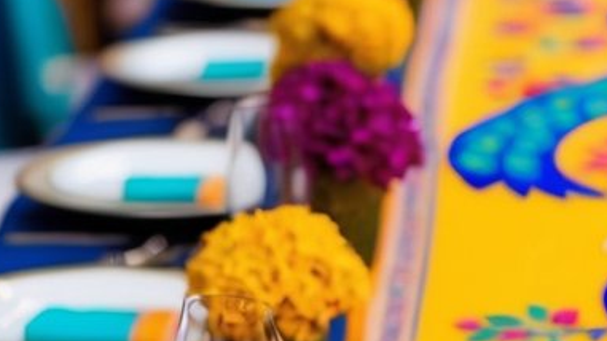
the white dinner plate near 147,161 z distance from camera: 3.59 meters
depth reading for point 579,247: 3.44 meters
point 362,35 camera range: 3.50 meters
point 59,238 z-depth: 3.40 meters
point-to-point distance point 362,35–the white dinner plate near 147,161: 0.25 meters
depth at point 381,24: 3.51 meters
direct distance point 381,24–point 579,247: 0.29 meters
